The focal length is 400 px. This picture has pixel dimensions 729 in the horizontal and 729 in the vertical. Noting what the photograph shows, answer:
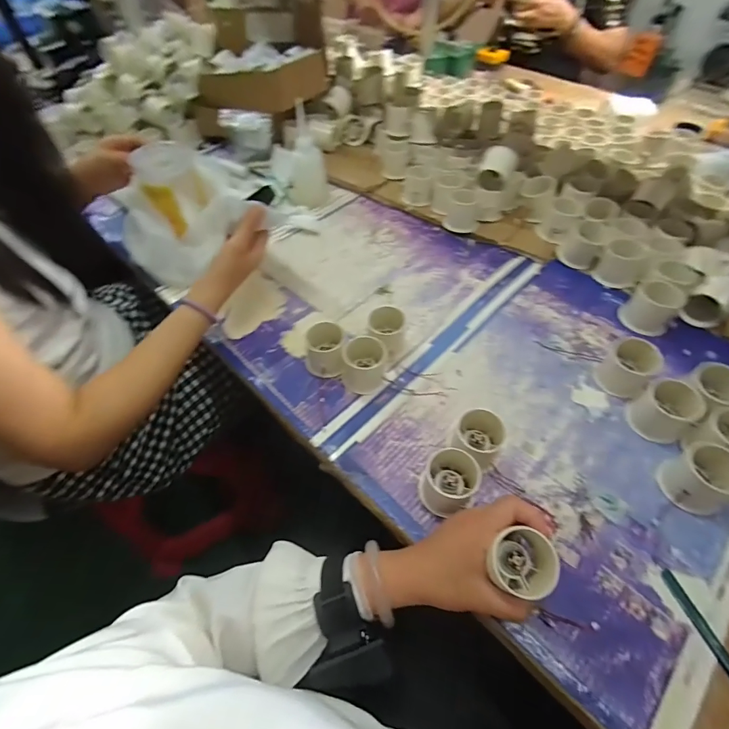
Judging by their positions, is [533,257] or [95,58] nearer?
[533,257]

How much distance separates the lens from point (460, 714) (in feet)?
1.099

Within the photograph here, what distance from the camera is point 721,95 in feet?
6.490

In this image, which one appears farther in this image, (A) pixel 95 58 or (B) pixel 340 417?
(A) pixel 95 58

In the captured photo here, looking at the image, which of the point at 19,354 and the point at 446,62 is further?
the point at 446,62

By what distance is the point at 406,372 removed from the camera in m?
0.514

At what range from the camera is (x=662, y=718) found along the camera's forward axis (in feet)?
1.002

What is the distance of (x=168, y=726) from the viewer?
0.194 m

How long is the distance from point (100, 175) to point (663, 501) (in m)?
0.874

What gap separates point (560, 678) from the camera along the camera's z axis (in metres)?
0.326

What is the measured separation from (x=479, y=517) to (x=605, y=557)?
0.145m

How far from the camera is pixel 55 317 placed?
1.676ft

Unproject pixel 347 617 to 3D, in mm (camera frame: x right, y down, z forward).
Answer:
(-15, 223, 349)

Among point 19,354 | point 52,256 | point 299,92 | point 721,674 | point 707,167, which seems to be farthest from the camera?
point 299,92

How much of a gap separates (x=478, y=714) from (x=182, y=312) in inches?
20.16

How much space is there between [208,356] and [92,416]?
25.9 cm

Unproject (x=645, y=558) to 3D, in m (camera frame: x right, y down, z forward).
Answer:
(0.266, 0.184, 0.376)

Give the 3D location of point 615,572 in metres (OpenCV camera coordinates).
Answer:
(0.233, 0.193, 0.369)

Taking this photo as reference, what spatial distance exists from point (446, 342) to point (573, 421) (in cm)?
18.2

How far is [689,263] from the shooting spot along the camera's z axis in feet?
1.791

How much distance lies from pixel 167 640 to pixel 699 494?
19.28 inches

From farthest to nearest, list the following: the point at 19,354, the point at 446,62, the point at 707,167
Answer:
the point at 446,62
the point at 707,167
the point at 19,354

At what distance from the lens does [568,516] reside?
40.0cm
